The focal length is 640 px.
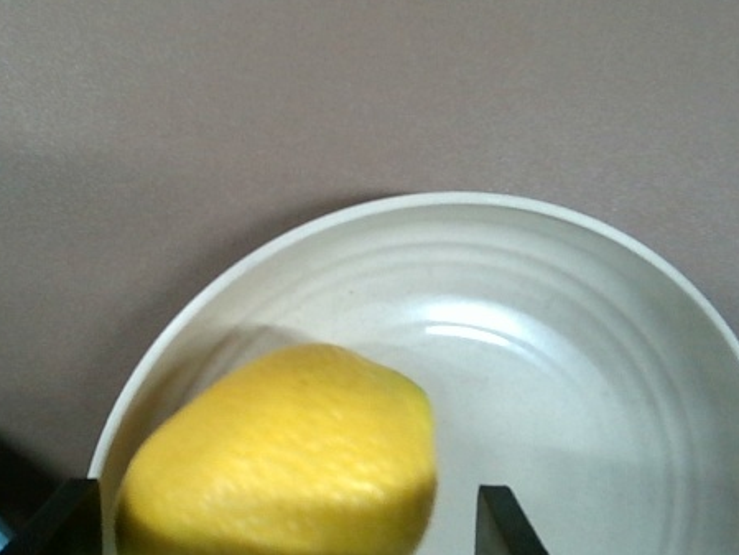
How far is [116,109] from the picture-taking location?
0.565 feet

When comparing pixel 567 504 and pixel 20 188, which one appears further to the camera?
pixel 567 504

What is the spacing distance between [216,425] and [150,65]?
4.06 inches

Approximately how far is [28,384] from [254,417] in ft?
0.289

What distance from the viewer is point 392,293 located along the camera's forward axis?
0.177 meters

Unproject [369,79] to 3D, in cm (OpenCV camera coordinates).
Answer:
(0.0, -5.6, 18.2)

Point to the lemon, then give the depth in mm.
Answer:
[277,496], 122 mm

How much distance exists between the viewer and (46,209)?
17.2 cm

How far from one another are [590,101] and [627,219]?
3.8cm

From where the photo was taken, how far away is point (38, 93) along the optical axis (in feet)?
0.553

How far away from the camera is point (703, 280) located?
0.669 ft

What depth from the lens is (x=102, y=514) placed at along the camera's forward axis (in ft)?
0.492

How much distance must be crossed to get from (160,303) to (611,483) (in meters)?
0.144

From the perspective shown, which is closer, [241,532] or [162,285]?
[241,532]

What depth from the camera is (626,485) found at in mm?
196

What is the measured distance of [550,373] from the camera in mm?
189

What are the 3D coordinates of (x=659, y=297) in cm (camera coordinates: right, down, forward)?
(7.8, 0.5, 17.7)

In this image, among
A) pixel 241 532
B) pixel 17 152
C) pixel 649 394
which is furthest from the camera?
pixel 649 394
